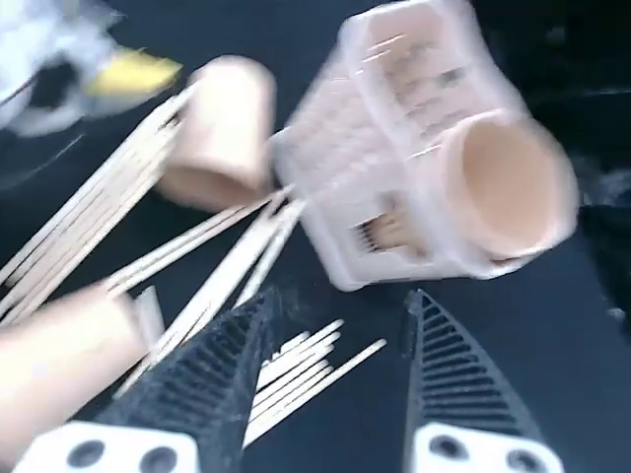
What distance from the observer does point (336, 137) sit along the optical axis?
27.4cm

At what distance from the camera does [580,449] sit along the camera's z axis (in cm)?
43.5

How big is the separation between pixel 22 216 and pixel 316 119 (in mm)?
199

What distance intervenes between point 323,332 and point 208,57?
0.231 m

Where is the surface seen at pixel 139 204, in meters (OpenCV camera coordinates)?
(-0.120, -0.018, 0.316)

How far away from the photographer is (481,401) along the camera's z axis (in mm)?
87

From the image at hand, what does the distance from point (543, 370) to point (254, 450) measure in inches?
11.22

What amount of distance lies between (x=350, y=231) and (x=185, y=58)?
181 millimetres

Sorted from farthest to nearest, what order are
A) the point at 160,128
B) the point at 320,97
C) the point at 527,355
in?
1. the point at 527,355
2. the point at 160,128
3. the point at 320,97

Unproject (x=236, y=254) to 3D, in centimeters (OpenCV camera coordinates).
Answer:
(-5.6, 1.8, 33.5)

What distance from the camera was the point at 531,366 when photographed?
1.392ft

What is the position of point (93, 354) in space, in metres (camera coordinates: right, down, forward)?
(-0.117, 0.067, 0.243)

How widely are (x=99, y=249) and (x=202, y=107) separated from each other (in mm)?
119

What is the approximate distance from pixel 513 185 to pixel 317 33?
22.5 centimetres

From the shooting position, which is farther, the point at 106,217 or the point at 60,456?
the point at 106,217

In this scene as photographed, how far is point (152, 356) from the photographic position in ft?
1.002

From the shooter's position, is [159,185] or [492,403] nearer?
[492,403]

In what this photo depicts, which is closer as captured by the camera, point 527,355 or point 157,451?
point 157,451

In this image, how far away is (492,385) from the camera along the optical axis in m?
0.091

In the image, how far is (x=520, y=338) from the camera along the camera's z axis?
1.389ft

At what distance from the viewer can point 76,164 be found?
304mm

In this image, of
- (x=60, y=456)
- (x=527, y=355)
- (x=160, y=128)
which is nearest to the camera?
(x=60, y=456)

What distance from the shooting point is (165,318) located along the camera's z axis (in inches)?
12.26
